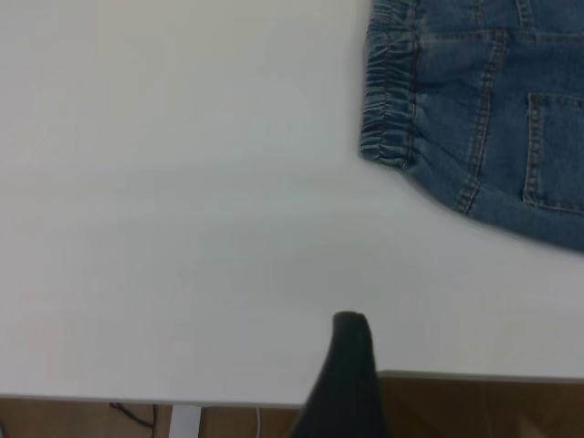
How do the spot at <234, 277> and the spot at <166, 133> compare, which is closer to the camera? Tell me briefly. The spot at <234, 277> is closest.
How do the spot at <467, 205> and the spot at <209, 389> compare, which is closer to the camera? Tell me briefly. The spot at <209, 389> is closest.
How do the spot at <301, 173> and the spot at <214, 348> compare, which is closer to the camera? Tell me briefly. The spot at <214, 348> is closest.
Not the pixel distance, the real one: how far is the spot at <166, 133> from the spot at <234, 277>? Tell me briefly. Approximately 0.154 m.
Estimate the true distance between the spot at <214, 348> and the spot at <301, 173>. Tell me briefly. That's roughly 0.158 m.
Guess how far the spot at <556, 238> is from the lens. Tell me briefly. It's 0.413 m away.
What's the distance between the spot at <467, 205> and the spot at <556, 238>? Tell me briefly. roughly 0.066 m
